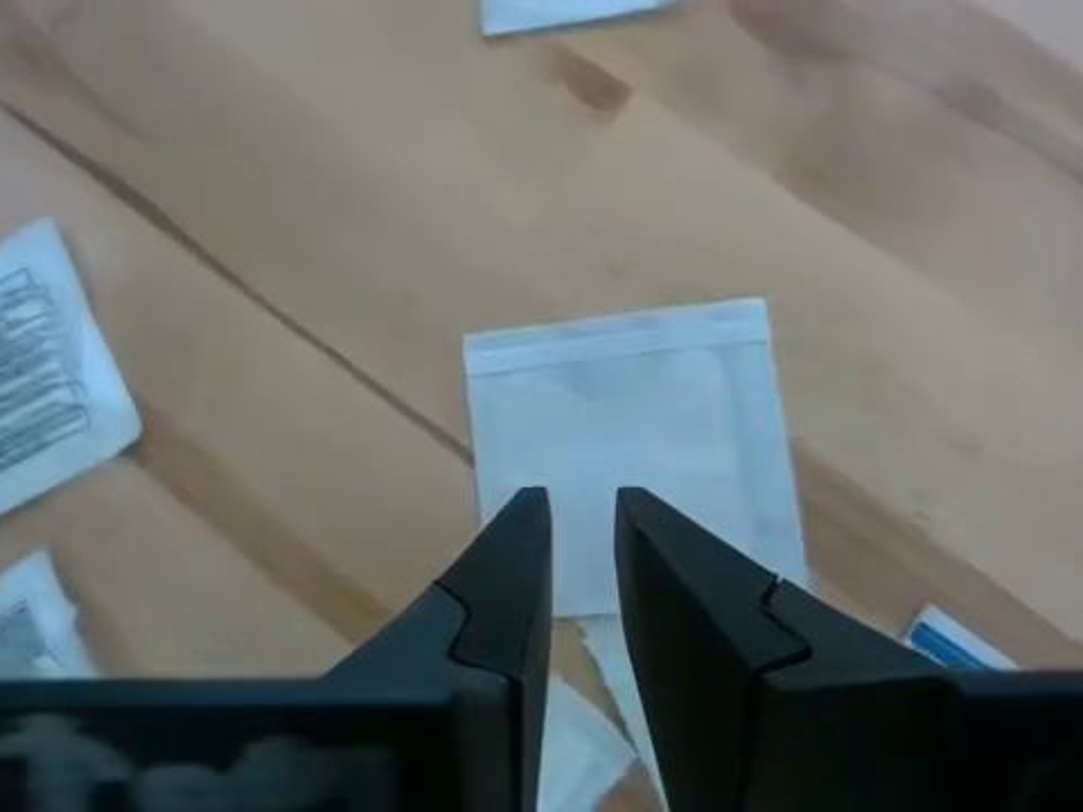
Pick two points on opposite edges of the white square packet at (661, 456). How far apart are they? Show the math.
True span ≈ 6.2 cm
Edges: (479, 483), (785, 439)
Apparent span = √((785 - 479)² + (483 - 439)²) = 309 px
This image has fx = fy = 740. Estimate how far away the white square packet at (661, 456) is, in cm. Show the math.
Depth = focal length · true span / apparent span = 740 · 6.2 / 309 = 14.8 cm
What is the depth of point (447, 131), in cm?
16.2
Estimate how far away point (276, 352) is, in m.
0.158
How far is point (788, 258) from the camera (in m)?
0.152
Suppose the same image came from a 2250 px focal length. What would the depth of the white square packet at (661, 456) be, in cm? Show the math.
Depth = focal length · true span / apparent span = 2250 · 6.2 / 309 = 45.1 cm
